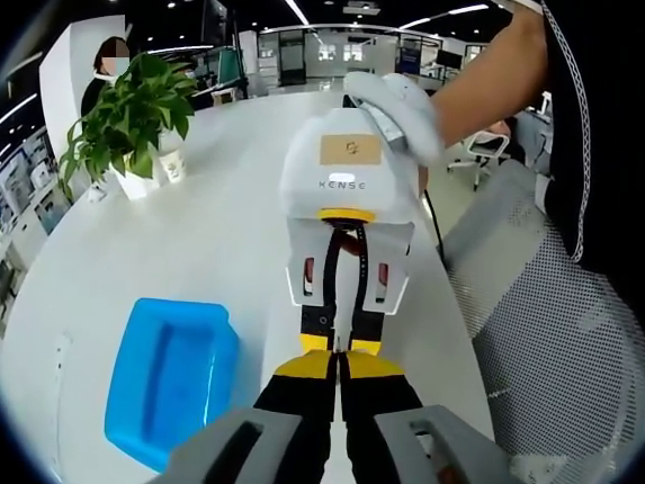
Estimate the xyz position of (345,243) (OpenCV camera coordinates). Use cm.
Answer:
(1.6, 0.1, 17.1)

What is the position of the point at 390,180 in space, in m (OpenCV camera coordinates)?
(0.027, -0.025, 0.091)

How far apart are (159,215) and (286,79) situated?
615.9cm

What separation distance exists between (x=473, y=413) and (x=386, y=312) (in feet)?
0.49

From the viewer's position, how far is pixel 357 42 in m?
4.08

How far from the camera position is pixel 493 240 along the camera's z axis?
8.97 inches

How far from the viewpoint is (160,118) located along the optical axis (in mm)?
393

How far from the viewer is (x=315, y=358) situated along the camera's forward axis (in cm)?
10.2

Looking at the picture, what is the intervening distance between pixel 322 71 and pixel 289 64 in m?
0.85

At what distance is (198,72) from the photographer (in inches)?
165.75

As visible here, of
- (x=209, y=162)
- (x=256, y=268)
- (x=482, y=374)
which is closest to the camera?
(x=482, y=374)

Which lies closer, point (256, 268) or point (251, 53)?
point (256, 268)

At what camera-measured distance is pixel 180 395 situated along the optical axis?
0.17 metres

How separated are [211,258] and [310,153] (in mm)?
269

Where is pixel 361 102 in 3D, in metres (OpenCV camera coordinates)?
(0.019, -0.070, 0.103)

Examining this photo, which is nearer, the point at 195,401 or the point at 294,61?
the point at 195,401

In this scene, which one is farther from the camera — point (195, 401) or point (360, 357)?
point (195, 401)

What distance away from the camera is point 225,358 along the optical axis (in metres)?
0.18

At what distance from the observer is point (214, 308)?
7.63 inches

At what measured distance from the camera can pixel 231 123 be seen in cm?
86.3

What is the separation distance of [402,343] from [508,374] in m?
0.13

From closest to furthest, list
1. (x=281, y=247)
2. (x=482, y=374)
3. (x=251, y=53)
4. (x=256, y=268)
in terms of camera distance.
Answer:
(x=482, y=374) < (x=256, y=268) < (x=281, y=247) < (x=251, y=53)

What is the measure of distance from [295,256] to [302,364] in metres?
0.09
